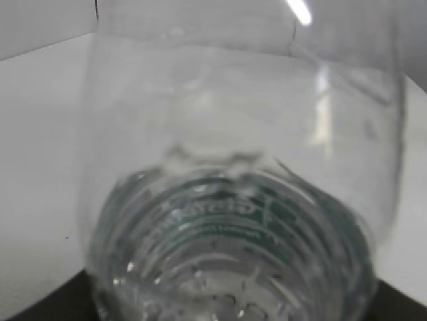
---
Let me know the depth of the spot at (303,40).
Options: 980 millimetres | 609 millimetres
609 millimetres
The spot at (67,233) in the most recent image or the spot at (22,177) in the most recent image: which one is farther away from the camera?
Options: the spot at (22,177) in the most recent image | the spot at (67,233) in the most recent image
the spot at (22,177) in the most recent image
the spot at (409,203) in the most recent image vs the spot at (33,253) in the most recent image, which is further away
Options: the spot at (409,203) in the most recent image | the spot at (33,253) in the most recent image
the spot at (409,203) in the most recent image
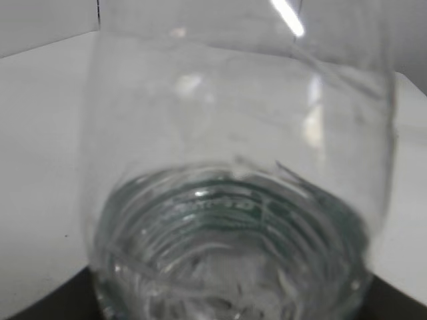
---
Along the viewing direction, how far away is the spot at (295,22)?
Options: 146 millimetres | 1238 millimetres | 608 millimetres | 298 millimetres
608 millimetres
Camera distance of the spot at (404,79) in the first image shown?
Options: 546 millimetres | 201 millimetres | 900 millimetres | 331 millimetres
546 millimetres
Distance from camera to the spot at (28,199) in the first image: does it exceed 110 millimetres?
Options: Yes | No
Yes
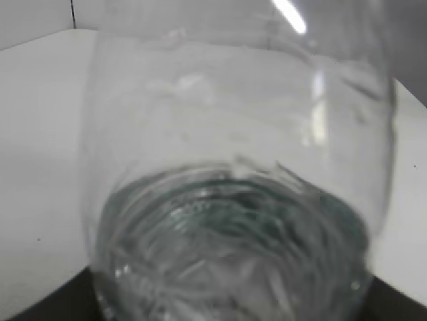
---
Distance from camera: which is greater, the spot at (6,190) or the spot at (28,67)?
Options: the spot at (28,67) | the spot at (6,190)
the spot at (28,67)
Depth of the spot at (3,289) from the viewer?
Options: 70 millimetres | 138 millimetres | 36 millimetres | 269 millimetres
138 millimetres
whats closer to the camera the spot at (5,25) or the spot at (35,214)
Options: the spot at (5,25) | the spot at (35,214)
the spot at (35,214)
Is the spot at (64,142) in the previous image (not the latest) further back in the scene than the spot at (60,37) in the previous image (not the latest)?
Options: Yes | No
No
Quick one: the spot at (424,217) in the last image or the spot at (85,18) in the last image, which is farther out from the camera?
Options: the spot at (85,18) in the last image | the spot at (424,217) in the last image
the spot at (85,18) in the last image
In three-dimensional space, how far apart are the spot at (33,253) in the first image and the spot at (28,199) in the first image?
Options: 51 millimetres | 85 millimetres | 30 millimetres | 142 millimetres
51 millimetres
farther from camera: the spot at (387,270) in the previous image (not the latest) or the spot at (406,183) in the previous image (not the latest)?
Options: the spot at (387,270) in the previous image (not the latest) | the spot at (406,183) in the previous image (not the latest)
the spot at (406,183) in the previous image (not the latest)
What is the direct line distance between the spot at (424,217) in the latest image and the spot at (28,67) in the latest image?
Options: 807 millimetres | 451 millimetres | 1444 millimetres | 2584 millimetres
451 millimetres
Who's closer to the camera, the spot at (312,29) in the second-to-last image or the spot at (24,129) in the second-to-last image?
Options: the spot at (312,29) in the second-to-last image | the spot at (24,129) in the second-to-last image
the spot at (24,129) in the second-to-last image
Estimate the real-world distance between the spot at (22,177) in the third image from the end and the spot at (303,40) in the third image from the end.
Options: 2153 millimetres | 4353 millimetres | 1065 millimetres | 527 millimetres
527 millimetres
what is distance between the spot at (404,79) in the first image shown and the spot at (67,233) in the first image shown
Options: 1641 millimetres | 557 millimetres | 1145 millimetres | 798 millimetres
557 millimetres
